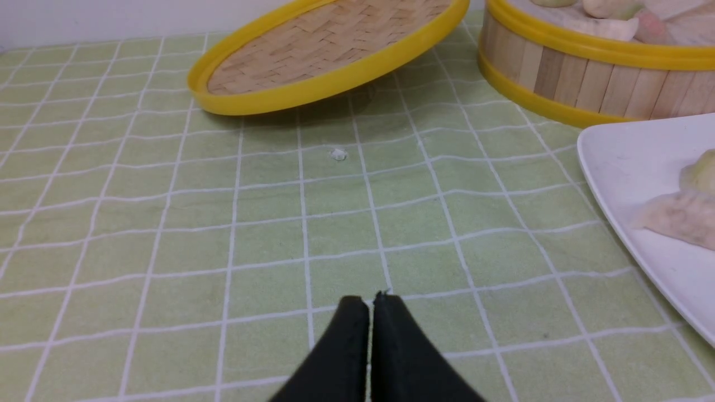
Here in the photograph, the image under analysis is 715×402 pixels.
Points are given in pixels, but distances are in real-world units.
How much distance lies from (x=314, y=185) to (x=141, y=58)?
0.932 ft

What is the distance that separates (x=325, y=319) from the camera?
27.9 cm

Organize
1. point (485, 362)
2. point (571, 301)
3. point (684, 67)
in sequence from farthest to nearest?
point (684, 67)
point (571, 301)
point (485, 362)

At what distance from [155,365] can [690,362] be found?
0.889 ft

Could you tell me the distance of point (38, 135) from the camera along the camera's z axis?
42.0 centimetres

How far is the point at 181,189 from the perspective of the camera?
36.4 cm

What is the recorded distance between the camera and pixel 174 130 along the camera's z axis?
0.420m

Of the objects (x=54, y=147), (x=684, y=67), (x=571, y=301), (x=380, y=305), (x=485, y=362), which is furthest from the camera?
(x=54, y=147)

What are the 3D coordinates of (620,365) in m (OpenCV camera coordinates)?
(0.130, 0.079, 0.253)

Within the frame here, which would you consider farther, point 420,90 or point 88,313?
point 420,90

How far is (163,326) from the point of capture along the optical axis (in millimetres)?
278

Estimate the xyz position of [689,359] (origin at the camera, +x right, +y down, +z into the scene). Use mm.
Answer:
(166, 77, 255)

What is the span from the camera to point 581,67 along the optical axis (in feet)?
1.236

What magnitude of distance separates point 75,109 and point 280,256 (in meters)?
0.272

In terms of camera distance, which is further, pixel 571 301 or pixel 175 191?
pixel 175 191

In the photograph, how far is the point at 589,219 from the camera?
0.329m

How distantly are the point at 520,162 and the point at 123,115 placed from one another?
1.099 ft

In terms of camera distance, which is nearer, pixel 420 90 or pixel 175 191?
pixel 175 191

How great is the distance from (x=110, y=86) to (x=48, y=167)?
0.411ft

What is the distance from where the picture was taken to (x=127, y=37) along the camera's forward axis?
56.5 cm

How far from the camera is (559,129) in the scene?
0.404 m

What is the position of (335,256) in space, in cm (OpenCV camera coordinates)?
(-1.5, 3.1, 31.3)

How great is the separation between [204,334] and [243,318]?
22mm
